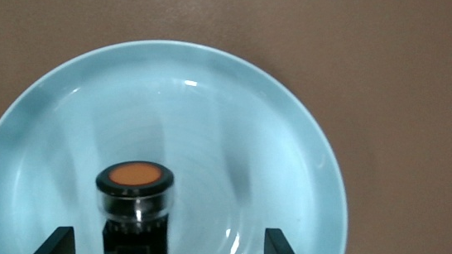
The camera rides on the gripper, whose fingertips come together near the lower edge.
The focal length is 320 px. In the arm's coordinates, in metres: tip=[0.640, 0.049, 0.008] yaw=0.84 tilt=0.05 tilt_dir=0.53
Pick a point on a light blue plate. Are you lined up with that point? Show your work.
Light blue plate: at (270, 137)
Spot straight below the gripper: (169, 245)
Error right in the picture ≈ 0.053 m
Error up in the picture ≈ 0.053 m
Picture right, in the arm's axes = (cos(yaw), sin(yaw)) = (cos(0.84), sin(0.84)) = (0.667, 0.745)
Picture up, in the arm's axes = (-sin(yaw), cos(yaw)) = (-0.745, 0.667)
Move = error right × picture right + error up × picture up = 0.053 × (0.667, 0.745) + 0.053 × (-0.745, 0.667) = (-0.004, 0.075) m
Target = tip + move = (0.640, 0.049) + (-0.004, 0.075) = (0.636, 0.124) m
Distance to move = √((-0.004)² + 0.075²) = 0.075 m
Lined up (within 0.02 m)? 0.075 ≥ 0.02, so no
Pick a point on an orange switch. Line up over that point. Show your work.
Orange switch: at (134, 208)
Spot straight below the gripper: (169, 245)
Error right in the picture ≈ -0.013 m
Error up in the picture ≈ 0.030 m
Picture right, in the arm's axes = (cos(yaw), sin(yaw)) = (cos(0.84), sin(0.84)) = (0.667, 0.745)
Picture up, in the arm's axes = (-sin(yaw), cos(yaw)) = (-0.745, 0.667)
Move = error right × picture right + error up × picture up = -0.013 × (0.667, 0.745) + 0.030 × (-0.745, 0.667) = (-0.031, 0.010) m
Target = tip + move = (0.640, 0.049) + (-0.031, 0.010) = (0.609, 0.059) m
Distance to move = √((-0.031)² + 0.010²) = 0.033 m
Lined up to begin with (within 0.02 m)? 0.033 ≥ 0.02, so no
